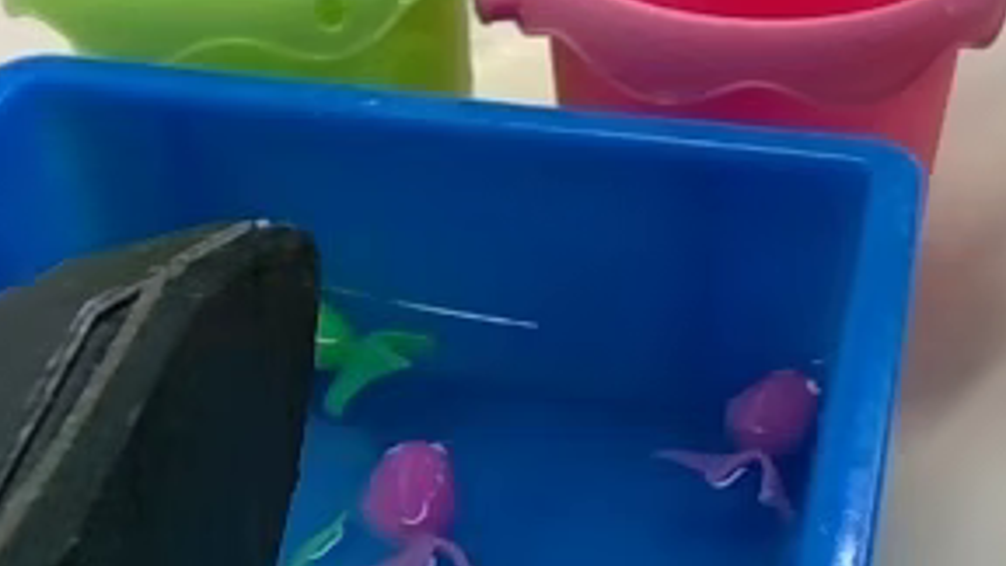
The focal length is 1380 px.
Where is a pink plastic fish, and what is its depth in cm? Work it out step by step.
Location: (770, 414)
Edge pixels: (723, 487), (772, 371)
Size in the image = sqrt((772 - 723)^2 + (487 - 371)^2) = 126 px
Actual size ≈ 2.6 cm
Depth = focal length * actual size / size in the image = 1380 * 2.6 / 126 = 28.5 cm
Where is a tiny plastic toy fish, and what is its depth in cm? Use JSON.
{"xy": [351, 358], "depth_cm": 29.8}
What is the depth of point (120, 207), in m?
0.295
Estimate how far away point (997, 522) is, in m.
0.285
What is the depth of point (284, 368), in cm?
9.0
